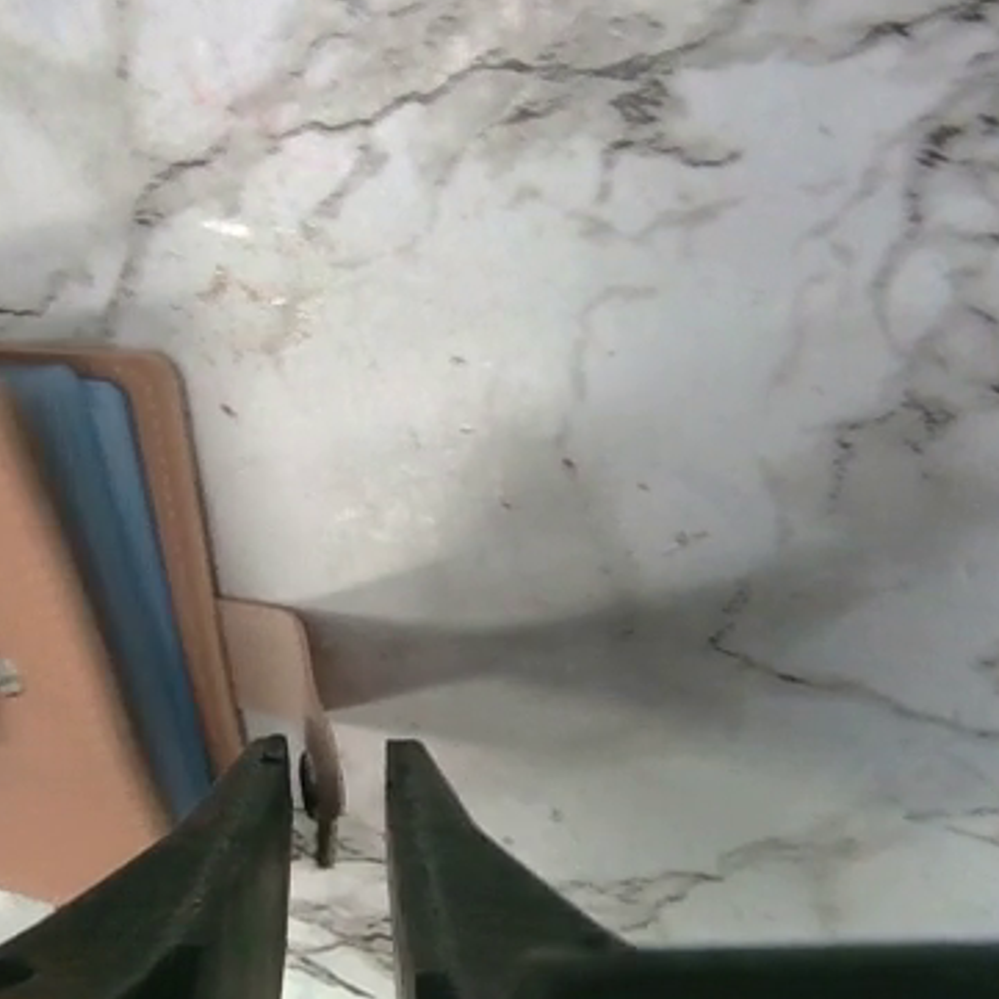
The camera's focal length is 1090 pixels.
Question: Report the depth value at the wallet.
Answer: 15.7 cm

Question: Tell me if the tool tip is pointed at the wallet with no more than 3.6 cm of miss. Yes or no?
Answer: no

